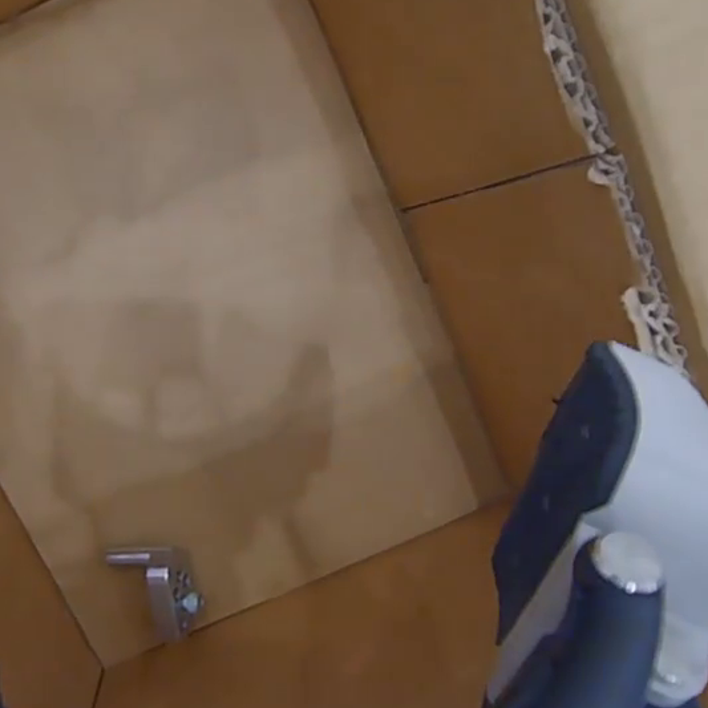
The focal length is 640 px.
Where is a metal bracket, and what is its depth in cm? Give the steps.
Position in the image: (172, 587)
Edge pixels: (140, 547), (193, 621)
Span in pixels = sqrt((193 - 140)^2 + (621 - 547)^2) = 91 px
True span ≈ 4.3 cm
Depth = focal length * true span / span in pixels = 640 * 4.3 / 91 = 30.2 cm
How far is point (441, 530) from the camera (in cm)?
30.5
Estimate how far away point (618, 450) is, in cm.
8.6
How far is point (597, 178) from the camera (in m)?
0.138
